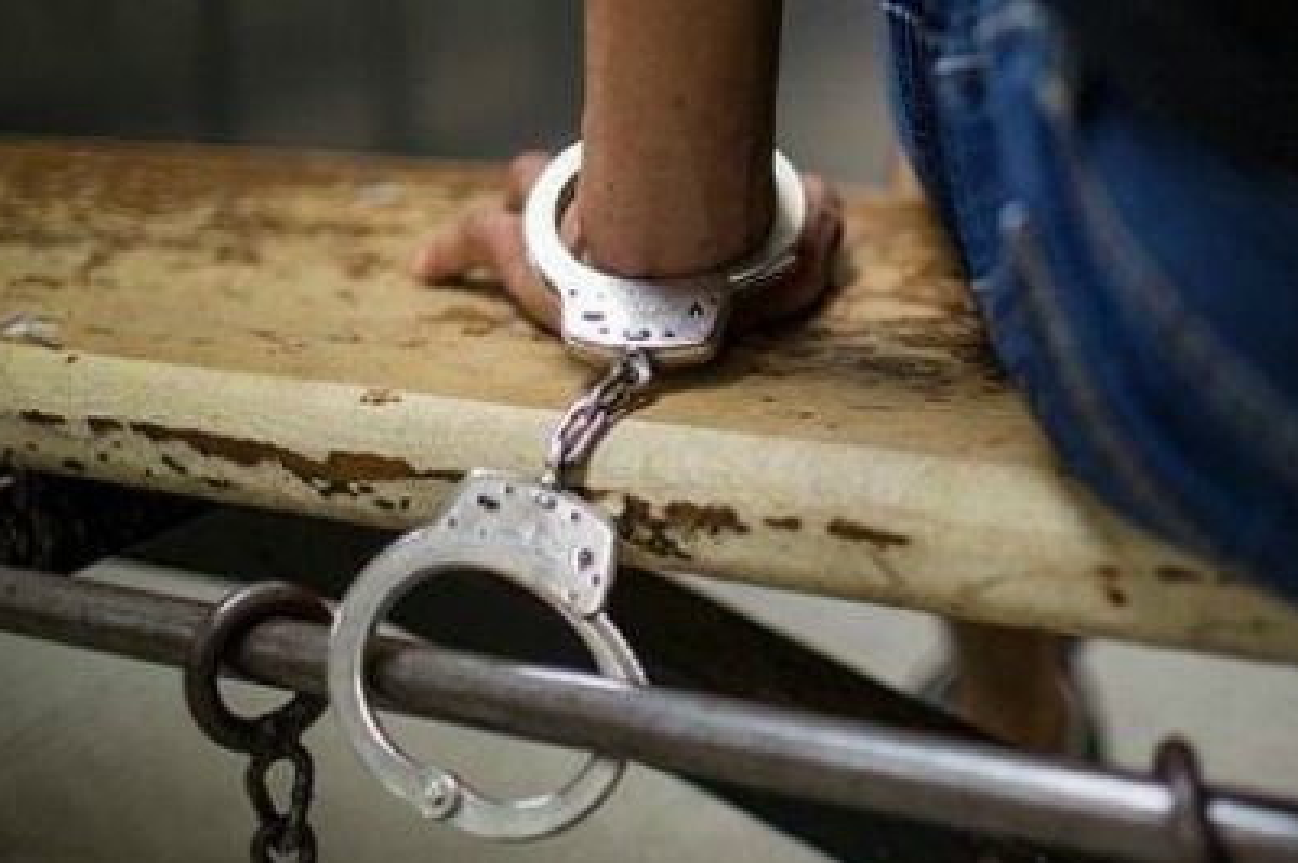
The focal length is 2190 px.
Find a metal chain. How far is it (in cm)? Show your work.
Position in the image: (595, 420)
Endpoints: (546, 481), (644, 352)
Span in the image = √((644 − 546)² + (481 − 352)²) = 162 px
Real span ≈ 4.5 cm
Distance = focal length × real span ÷ span in the image = 2190 × 4.5 ÷ 162 = 60.8 cm
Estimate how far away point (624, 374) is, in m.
0.63
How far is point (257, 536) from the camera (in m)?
0.71
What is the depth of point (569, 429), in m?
0.60
